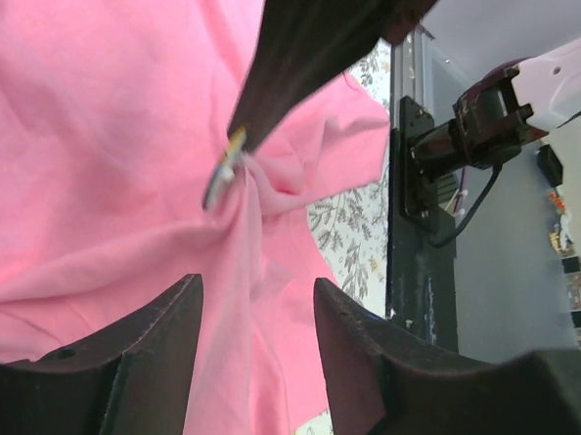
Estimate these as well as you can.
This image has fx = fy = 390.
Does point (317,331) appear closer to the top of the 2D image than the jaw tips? no
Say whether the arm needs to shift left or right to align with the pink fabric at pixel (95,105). left
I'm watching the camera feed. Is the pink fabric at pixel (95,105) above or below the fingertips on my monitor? above
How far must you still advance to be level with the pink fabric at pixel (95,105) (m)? 0.17 metres
